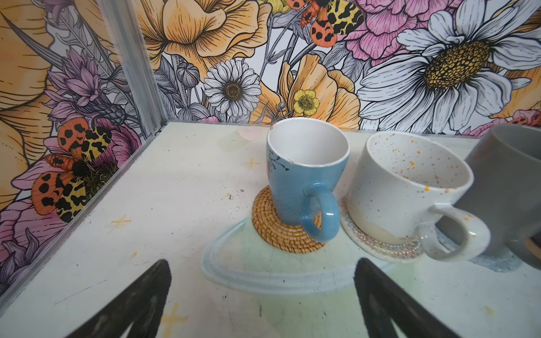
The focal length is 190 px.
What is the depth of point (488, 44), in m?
0.35
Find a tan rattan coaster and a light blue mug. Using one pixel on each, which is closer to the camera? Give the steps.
Tan rattan coaster: at (275, 237), depth ≈ 22.4 cm
Light blue mug: at (305, 175), depth ≈ 16.5 cm
Comparison: 16.5 < 22.4
Closer to the camera: light blue mug
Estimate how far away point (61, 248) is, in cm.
21.3
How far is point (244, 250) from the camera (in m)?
0.22
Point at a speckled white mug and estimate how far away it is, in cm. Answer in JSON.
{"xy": [410, 190], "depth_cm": 16.4}
